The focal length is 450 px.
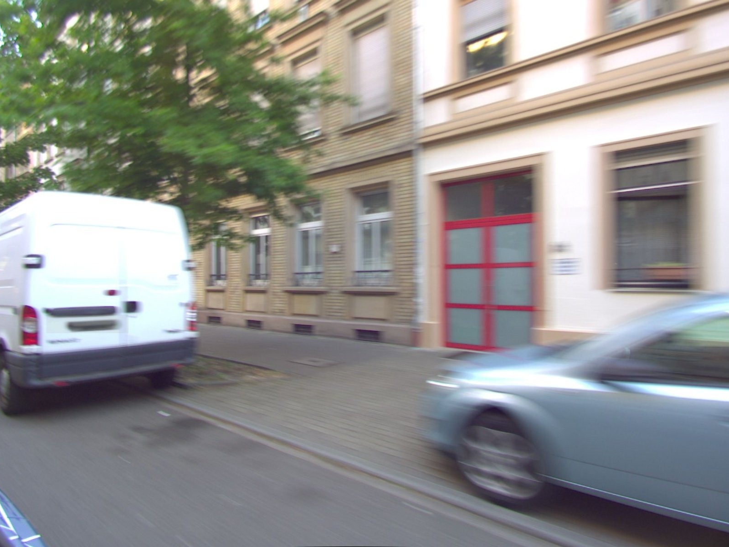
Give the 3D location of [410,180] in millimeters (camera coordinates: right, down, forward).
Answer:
(951, -1858, 9372)

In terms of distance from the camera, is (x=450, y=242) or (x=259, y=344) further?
(x=259, y=344)

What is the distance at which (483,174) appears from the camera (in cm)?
830

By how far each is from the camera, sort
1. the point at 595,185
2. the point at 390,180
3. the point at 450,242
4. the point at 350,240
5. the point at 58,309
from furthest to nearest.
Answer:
the point at 350,240 > the point at 390,180 > the point at 450,242 > the point at 595,185 > the point at 58,309

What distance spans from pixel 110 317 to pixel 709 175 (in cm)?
779

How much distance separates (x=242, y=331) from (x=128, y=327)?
784 cm

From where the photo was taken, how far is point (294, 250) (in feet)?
38.9

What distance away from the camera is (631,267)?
749 cm

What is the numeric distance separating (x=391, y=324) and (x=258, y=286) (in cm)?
497

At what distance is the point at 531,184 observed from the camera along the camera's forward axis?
1105cm

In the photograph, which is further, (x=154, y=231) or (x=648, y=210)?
(x=648, y=210)

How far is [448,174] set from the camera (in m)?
8.75

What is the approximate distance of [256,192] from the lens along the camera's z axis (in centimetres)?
717

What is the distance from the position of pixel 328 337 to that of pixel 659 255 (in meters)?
6.72

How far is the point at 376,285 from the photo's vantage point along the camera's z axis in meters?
10.2

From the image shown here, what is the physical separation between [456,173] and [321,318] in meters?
4.63

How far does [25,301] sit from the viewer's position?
4.52m

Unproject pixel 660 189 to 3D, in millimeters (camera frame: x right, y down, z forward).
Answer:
(4355, -1203, 6791)

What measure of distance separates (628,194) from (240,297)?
9.92 meters

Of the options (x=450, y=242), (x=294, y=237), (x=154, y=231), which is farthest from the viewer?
(x=294, y=237)

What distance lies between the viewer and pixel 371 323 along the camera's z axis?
32.7ft

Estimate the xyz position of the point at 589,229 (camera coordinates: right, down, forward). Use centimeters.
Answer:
(350, -66, 717)

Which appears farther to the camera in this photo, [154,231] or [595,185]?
[595,185]
